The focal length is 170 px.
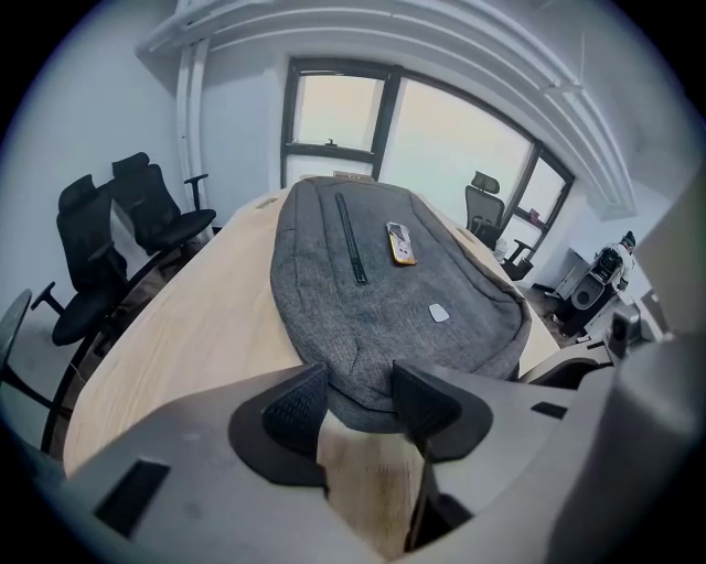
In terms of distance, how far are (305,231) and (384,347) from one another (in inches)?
5.79

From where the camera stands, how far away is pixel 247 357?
130mm

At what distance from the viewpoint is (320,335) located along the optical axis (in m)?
0.115

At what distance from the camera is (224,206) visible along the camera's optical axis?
1.295 meters

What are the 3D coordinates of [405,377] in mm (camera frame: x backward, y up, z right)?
(-78, -49, 26)

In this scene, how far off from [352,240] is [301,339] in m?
0.140

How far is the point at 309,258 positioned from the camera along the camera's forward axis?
6.87 inches

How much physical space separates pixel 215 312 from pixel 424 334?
0.712 feet

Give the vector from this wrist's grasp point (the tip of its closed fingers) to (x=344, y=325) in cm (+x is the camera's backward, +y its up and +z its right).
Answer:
(-1.4, 2.0, -1.6)

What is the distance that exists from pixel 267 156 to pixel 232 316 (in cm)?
148.9

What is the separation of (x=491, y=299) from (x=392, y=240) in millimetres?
144

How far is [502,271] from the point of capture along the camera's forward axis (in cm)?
35.5

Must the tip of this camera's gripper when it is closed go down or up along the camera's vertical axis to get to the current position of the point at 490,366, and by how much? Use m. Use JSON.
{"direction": "down", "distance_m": 0.020}

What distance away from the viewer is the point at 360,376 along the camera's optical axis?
10.4cm

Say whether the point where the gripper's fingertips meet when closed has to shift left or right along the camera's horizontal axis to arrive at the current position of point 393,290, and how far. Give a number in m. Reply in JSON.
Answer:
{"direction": "right", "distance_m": 0.034}

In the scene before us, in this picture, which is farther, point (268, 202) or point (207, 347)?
point (268, 202)

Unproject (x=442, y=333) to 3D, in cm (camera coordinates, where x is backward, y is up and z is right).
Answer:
(-13.3, -4.5, 7.6)

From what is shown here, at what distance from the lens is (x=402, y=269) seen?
0.692ft

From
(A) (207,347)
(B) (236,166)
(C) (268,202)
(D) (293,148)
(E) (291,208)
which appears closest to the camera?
(A) (207,347)

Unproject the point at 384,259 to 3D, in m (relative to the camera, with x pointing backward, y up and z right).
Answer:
(-0.213, 0.030, 0.037)

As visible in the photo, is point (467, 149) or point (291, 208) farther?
point (467, 149)

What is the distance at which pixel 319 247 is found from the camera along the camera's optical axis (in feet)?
0.620

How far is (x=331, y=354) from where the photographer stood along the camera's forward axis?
0.109 m

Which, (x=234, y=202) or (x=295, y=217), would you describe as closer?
(x=295, y=217)

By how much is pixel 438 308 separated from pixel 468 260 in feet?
0.447

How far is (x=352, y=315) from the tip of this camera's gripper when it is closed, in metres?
0.037

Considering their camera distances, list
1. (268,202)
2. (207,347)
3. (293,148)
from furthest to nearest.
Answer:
1. (293,148)
2. (268,202)
3. (207,347)
